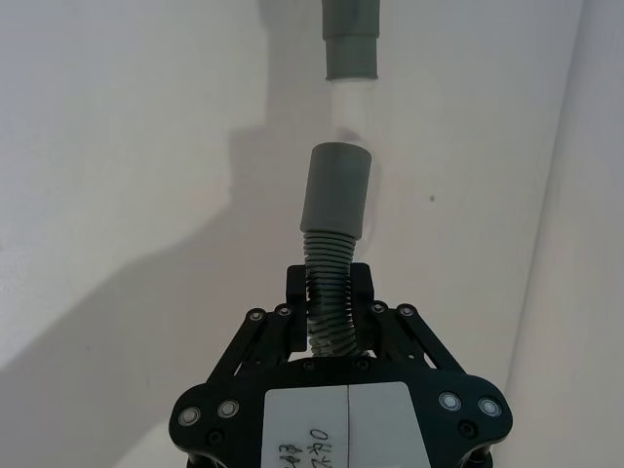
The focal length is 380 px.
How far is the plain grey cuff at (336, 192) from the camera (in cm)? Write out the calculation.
True span ≈ 4.0 cm
Edge pixels: (330, 231), (344, 143)
Span in the image = √((344 - 330)² + (231 - 143)²) = 89 px
Depth = focal length · true span / span in the image = 380 · 4.0 / 89 = 17.1 cm
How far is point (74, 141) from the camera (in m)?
0.192
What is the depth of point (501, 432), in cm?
9.7
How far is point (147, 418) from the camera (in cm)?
23.8
